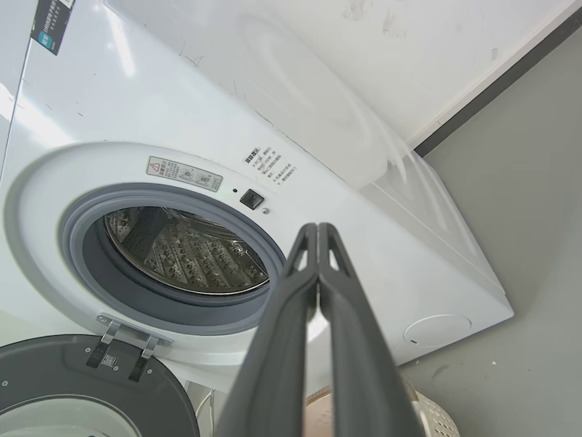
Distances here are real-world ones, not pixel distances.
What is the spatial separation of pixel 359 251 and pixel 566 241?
403mm

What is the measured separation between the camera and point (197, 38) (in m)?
0.30

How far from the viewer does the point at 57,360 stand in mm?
513

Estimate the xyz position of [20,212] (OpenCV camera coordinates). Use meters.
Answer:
(-0.362, -0.009, 0.417)

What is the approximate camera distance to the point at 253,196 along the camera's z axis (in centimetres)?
36.9

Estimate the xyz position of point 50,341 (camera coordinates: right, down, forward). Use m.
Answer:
(-0.404, 0.206, 0.521)

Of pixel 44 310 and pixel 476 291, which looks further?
pixel 44 310

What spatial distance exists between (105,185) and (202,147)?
0.15 m

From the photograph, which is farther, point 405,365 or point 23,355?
point 405,365

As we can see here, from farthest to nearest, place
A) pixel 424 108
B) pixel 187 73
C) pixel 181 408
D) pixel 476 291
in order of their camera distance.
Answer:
pixel 424 108, pixel 181 408, pixel 476 291, pixel 187 73

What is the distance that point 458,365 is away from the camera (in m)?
0.53

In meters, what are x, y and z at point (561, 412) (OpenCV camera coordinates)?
(0.380, 0.274, 0.379)

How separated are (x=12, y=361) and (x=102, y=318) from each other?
0.13 m

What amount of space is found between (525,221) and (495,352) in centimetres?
26.5

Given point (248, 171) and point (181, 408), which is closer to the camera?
point (248, 171)

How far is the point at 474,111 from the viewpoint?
83.5 cm

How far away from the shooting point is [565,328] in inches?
16.65

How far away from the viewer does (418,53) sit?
0.76 m

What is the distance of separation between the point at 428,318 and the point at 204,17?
0.53 meters

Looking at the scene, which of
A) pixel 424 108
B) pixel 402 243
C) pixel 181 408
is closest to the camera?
pixel 402 243

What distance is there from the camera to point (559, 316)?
0.44 meters

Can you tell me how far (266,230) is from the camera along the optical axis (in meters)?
0.41

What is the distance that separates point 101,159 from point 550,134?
83.2 cm
